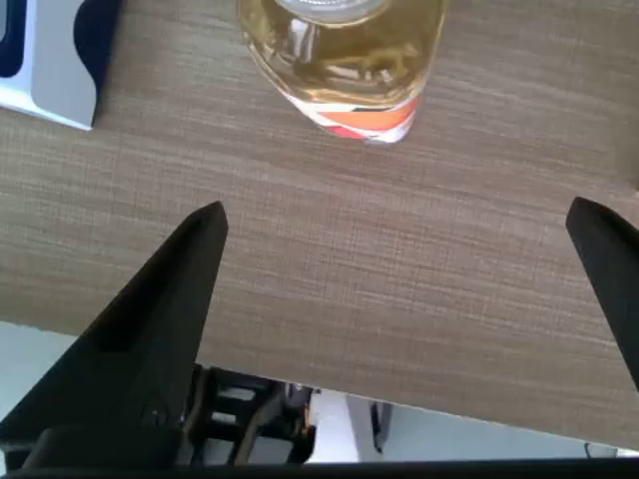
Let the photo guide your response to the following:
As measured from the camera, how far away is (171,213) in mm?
277

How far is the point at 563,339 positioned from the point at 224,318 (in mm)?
203

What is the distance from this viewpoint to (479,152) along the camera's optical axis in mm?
240

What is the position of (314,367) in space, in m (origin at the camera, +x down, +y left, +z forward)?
(0.079, 0.002, 0.267)

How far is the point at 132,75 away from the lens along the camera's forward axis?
0.903 feet

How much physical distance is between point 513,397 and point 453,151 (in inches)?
5.87

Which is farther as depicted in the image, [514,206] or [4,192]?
[4,192]

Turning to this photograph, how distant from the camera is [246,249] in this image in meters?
0.270

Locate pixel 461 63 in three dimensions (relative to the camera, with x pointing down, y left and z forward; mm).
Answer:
(-100, -80, 239)

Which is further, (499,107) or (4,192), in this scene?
(4,192)

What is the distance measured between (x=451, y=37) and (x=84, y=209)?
247 millimetres

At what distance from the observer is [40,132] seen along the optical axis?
0.951ft

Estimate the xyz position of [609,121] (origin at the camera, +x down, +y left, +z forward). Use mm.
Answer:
(-66, -161, 226)

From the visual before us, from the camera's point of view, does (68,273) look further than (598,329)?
Yes

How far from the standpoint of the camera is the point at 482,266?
24.4cm

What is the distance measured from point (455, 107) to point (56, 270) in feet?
0.884

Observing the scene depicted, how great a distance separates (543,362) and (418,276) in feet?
0.292

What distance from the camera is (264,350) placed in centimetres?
27.3

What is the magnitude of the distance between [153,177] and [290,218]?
0.295 ft

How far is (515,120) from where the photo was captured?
0.235 m

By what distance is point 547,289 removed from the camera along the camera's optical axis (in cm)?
23.8
